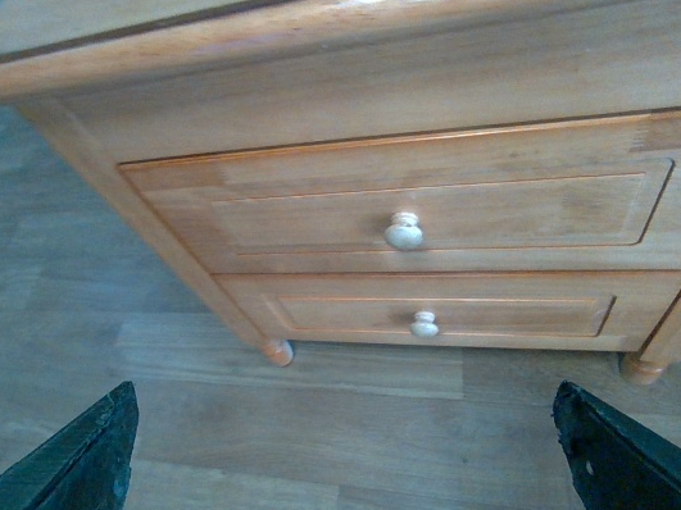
<question>how much to nudge the hand left or right for the drawer near 603,312
I need it in centimetres.</question>
<answer>right: 24.1</answer>
<question>How much further along its pointing direction must the tool tip go to reach the level of the drawer near 603,312 in centimetres? Leave out the unit.</question>
<answer>26.7</answer>
